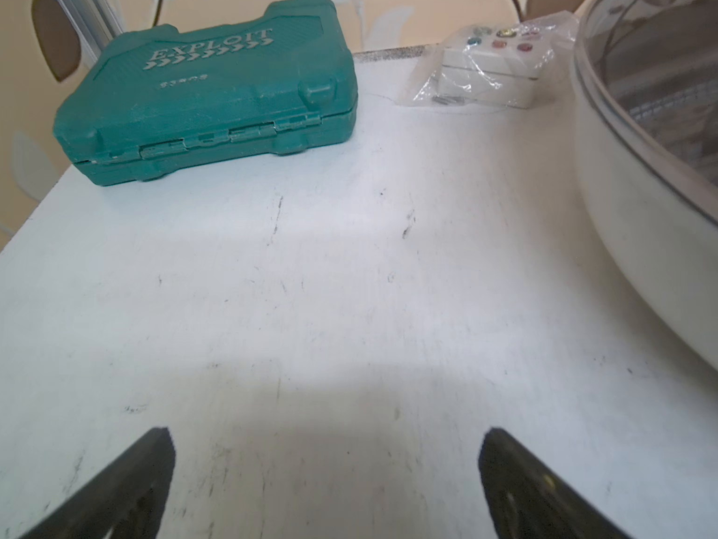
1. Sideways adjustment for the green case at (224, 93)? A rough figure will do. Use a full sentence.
The left/right gap between the gripper fingers and the green case measures 8cm to the left.
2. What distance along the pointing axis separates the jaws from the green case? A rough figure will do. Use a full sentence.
The approach-axis offset between the TCP and the green case is 20cm.
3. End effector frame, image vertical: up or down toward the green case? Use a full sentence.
For the jaws to point directly at the green case, the camera frame direction is up.
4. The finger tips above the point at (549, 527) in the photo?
Yes.
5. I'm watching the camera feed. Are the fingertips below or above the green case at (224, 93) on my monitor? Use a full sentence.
In the photo, the fingertips are below the green case at (224, 93).
